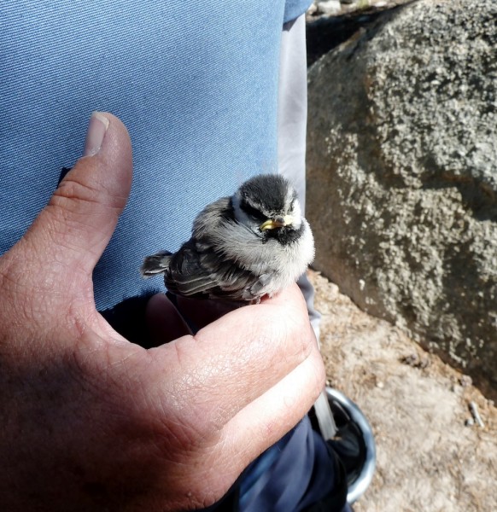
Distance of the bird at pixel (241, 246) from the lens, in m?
0.300 m
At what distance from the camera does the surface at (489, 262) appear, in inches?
16.4 in
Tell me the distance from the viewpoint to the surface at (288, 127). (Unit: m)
0.333 m
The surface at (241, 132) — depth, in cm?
27.7 cm
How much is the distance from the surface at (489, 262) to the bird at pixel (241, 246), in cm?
17.9 cm
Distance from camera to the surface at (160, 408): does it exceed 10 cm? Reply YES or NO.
YES
